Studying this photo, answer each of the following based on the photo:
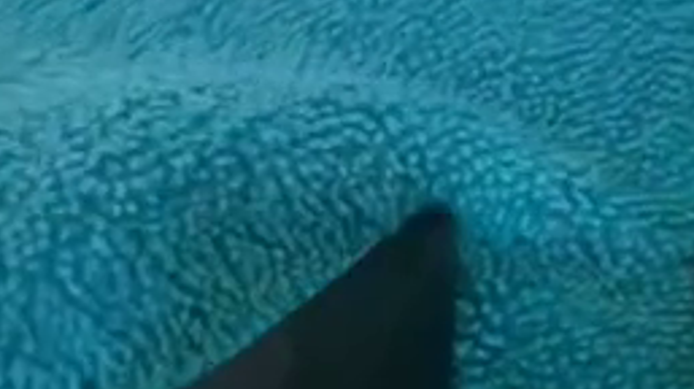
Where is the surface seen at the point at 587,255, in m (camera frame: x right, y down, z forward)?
(0.029, 0.007, 0.104)

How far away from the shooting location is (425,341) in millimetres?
86

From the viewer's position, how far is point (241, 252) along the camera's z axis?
0.373ft

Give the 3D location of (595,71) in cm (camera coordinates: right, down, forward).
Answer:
(3.2, -1.6, 11.0)

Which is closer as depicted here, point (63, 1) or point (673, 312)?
point (673, 312)

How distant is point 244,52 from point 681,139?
59mm

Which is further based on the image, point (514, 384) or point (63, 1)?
point (63, 1)

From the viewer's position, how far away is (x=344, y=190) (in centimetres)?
11.2

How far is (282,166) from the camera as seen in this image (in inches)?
4.50

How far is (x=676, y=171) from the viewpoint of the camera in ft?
0.34

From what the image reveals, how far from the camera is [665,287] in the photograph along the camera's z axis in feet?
0.34

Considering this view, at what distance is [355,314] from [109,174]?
0.05m

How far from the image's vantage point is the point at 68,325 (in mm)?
117

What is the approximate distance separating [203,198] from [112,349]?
0.83 inches

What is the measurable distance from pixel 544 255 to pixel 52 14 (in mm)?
75

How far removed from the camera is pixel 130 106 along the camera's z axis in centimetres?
12.1

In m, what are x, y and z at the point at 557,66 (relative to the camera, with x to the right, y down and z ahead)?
(0.028, -0.017, 0.111)

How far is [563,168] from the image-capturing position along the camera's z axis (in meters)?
0.11
